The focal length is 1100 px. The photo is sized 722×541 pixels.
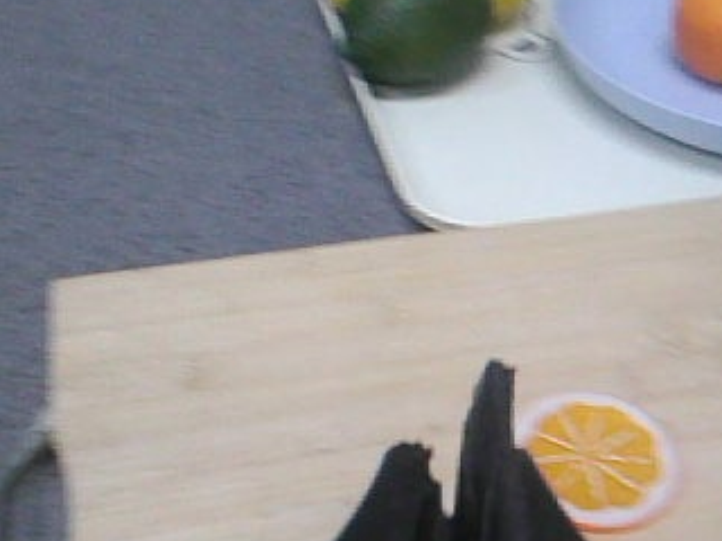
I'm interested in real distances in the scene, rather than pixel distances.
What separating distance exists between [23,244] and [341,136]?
0.517 feet

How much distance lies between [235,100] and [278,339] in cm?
20.1

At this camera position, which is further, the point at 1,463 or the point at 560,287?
the point at 560,287

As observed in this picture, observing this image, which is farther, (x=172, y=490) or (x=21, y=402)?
(x=21, y=402)

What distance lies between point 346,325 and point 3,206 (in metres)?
0.18

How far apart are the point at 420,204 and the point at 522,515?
1.273 feet

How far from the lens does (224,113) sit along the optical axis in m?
0.56

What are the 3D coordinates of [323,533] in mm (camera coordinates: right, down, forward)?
(-11, 81, 345)

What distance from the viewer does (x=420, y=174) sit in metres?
0.52

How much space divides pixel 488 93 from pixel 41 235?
0.23 m

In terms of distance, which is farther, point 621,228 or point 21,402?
point 621,228

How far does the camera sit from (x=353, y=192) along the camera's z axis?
0.51 meters

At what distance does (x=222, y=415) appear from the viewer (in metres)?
0.38

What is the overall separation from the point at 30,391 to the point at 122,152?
158 millimetres

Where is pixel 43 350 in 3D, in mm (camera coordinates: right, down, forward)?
(-118, 30, 432)

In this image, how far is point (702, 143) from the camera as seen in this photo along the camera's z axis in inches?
20.27

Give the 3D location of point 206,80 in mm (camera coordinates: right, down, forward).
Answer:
(-80, -100, 591)

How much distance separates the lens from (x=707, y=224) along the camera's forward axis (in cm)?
46.5

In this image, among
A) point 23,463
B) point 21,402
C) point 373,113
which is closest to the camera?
point 23,463

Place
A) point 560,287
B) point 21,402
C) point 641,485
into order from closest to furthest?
point 641,485, point 21,402, point 560,287

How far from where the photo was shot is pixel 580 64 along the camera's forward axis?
55.5 centimetres

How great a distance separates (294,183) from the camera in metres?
0.52

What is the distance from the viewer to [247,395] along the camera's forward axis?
0.39 metres
